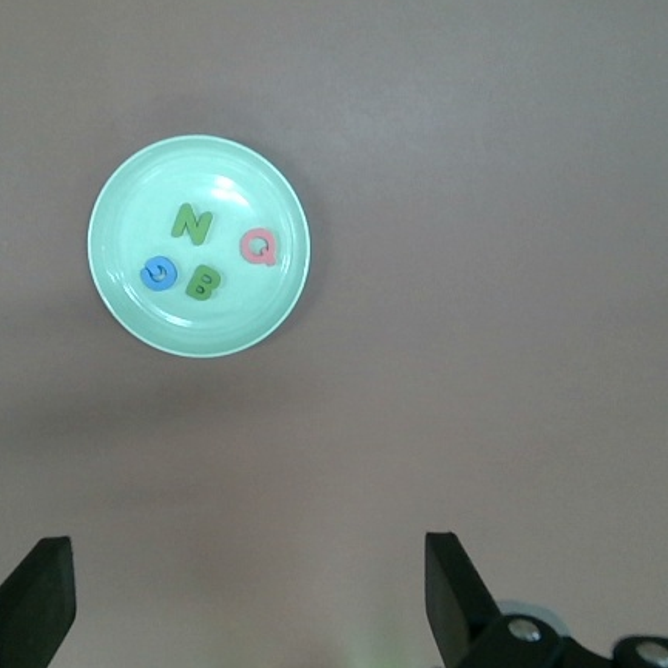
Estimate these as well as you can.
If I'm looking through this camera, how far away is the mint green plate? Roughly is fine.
55cm

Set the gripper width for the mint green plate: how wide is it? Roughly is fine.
20cm

